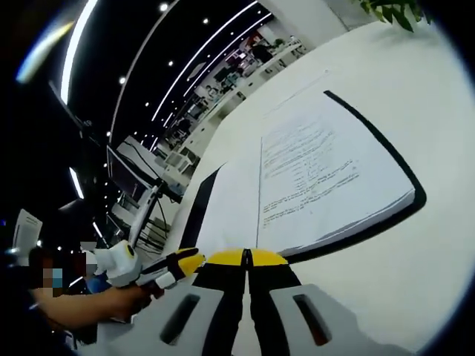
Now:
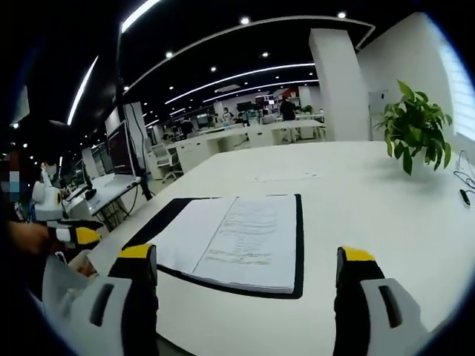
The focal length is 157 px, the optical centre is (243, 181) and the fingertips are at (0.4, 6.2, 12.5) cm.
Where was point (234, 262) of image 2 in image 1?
[306, 203]
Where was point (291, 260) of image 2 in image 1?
[382, 151]
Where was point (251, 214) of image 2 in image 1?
[291, 134]
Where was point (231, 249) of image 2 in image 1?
[291, 189]
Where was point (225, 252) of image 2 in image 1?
[285, 198]
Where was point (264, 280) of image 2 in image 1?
[368, 202]
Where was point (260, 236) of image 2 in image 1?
[319, 150]
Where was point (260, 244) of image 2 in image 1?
[327, 157]
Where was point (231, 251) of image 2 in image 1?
[294, 191]
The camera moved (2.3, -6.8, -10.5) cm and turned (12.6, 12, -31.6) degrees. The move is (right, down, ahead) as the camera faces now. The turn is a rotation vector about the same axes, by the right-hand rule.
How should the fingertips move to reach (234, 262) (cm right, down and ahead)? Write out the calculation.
Same point in image 1: (306, 203)
Lens distortion: too large to triangulate
Estimated depth ≈ 26.4 cm
Right of the camera ≈ -1.8 cm
Down from the camera ≈ 14.9 cm
From the fingertips = (right, down, depth) − fingertips = (-1.8, 14.9, 26.4) − (0.4, 6.2, 12.5) = (-2.2, 8.7, 13.9) cm
Would the fingertips close on that exact spot? no
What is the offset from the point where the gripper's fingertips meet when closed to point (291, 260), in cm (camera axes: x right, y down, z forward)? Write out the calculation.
Same point in image 1: (382, 151)
Lens distortion: too large to triangulate
Estimated depth ≈ 24.1 cm
Right of the camera ≈ 8.3 cm
Down from the camera ≈ 13.8 cm
From the fingertips = (right, down, depth) − fingertips = (8.3, 13.8, 24.1) − (0.4, 6.2, 12.5) = (7.9, 7.6, 11.6) cm
Would the fingertips close on that exact spot? no
